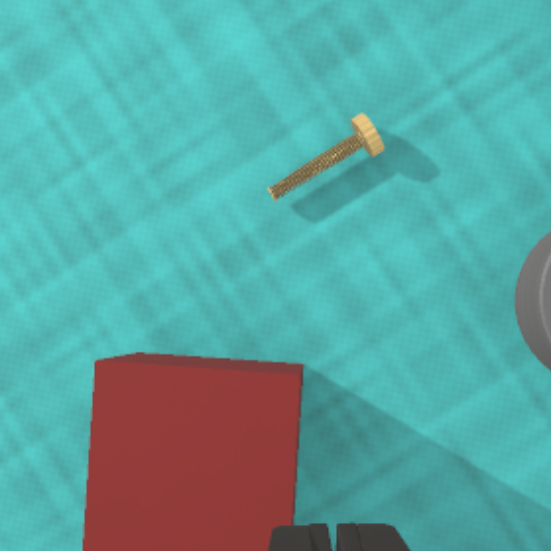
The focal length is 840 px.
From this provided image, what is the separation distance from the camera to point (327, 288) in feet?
0.785

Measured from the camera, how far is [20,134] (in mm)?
246

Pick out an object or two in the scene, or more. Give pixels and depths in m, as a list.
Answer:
- block [189, 463]: 0.191 m
- bolt [333, 156]: 0.233 m

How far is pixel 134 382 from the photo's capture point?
193 mm

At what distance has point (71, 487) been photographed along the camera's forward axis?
0.787 ft
